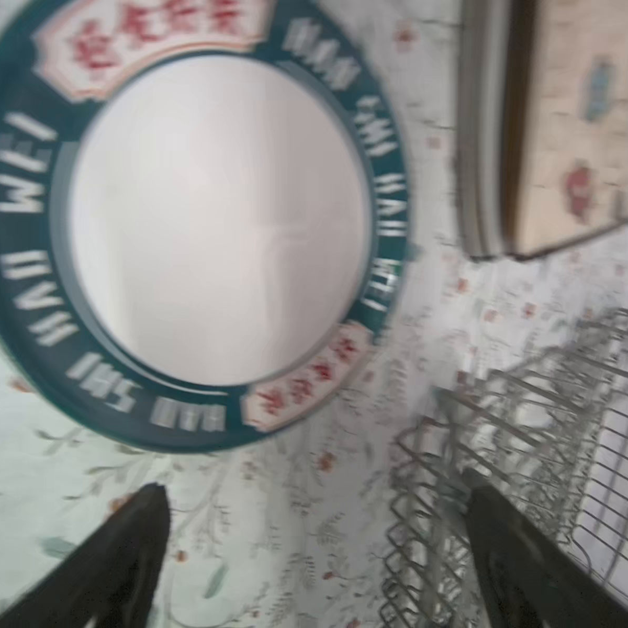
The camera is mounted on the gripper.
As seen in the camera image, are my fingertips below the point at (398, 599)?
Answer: no
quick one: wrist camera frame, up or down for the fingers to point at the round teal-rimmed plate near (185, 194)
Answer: up
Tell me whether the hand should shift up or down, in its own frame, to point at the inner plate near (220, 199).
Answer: up
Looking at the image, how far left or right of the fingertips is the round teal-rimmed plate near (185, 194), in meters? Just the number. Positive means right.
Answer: -0.054
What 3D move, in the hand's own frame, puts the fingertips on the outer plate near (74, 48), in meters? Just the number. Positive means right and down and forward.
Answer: [-0.074, -0.105, 0.069]
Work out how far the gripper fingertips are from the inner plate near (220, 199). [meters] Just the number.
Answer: 0.119
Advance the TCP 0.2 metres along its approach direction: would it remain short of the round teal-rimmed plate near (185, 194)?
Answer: no
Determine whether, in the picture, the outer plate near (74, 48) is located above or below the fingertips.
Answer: above
